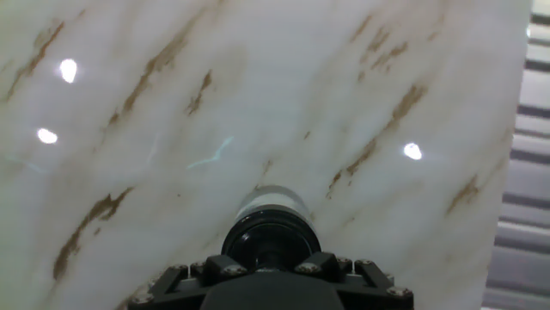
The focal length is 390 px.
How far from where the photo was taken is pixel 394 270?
0.356 metres

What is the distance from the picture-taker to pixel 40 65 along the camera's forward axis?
0.342 meters

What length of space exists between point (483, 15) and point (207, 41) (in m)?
0.244

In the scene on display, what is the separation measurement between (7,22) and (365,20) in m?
0.314

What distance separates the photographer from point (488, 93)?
1.141ft

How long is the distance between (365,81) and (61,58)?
0.880 feet

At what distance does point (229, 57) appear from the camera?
34.3 cm

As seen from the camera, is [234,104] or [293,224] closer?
[293,224]

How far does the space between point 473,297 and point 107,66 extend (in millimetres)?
390

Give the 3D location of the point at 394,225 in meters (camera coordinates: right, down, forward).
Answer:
(0.106, 0.067, 0.354)

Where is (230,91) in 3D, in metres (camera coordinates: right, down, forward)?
(-0.042, -0.053, 0.345)

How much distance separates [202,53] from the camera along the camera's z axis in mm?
343

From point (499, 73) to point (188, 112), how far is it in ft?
0.915

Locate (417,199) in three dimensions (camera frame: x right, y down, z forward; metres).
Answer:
(0.126, 0.043, 0.353)

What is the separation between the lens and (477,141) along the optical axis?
35.0 centimetres

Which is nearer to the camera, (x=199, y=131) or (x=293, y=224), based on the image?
(x=293, y=224)

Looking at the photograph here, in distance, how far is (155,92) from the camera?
1.129 ft

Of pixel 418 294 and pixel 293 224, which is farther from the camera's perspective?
pixel 418 294

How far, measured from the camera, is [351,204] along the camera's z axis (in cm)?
35.3

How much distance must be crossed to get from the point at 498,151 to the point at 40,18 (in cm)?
42.1

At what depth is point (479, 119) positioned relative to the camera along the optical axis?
0.349m
